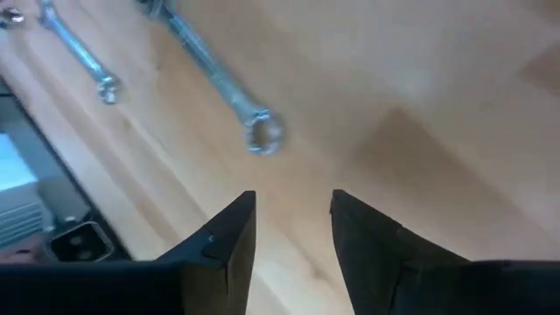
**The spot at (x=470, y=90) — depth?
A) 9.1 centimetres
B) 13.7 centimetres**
A

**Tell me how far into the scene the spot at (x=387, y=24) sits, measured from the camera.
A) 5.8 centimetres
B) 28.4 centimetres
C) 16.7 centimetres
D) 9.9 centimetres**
D

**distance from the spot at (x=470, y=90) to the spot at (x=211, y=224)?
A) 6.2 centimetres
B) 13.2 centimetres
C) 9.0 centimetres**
C

